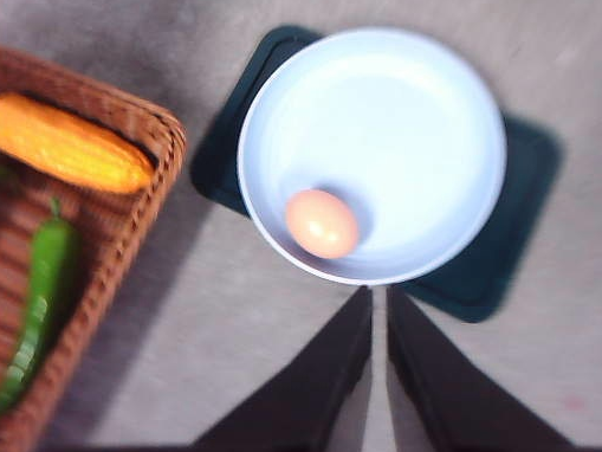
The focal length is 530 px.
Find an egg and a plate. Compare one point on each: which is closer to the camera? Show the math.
Egg: at (323, 226), depth ~ 37.7 cm
Plate: at (375, 117), depth ~ 43.2 cm
Compare the depths: 37.7 < 43.2
Closer: egg
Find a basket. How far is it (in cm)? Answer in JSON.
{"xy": [112, 221], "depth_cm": 41.8}
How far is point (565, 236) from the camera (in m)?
0.416
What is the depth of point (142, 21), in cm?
46.9
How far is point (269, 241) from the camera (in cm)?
39.1
